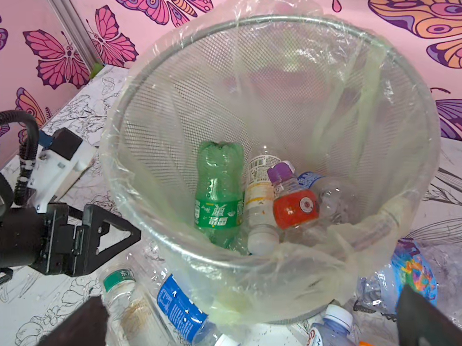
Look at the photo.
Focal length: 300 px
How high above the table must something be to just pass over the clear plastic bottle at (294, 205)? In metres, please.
0.154
